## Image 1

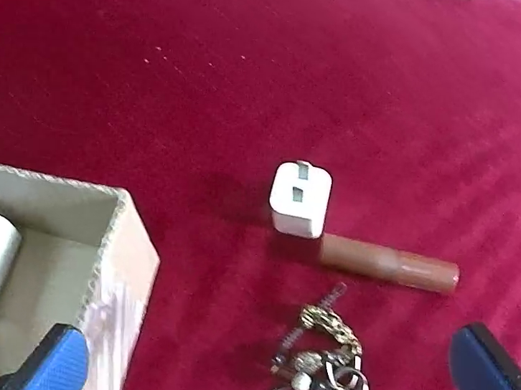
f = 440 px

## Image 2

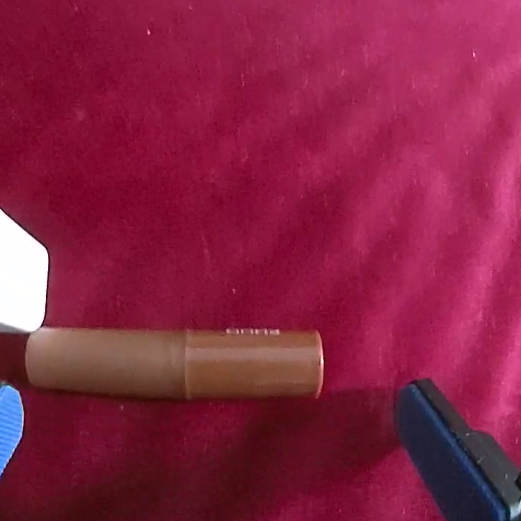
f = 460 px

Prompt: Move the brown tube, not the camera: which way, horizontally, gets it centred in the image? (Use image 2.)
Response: Right

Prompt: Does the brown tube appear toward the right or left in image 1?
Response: Right

